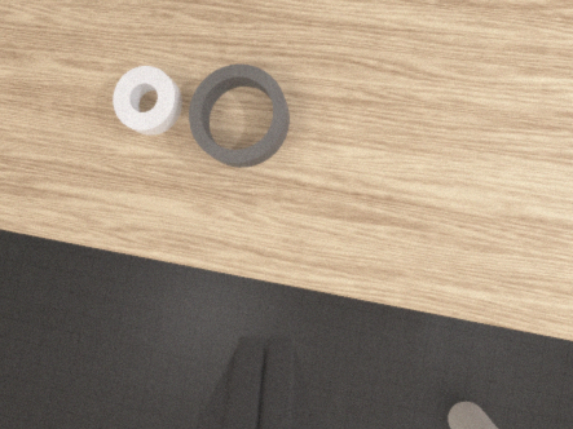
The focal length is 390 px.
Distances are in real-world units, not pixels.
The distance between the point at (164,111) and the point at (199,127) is 4.6 cm.
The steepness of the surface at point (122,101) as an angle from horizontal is 0°.
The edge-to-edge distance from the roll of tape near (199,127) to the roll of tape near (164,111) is 2.0 cm.
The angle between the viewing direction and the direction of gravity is 10°.
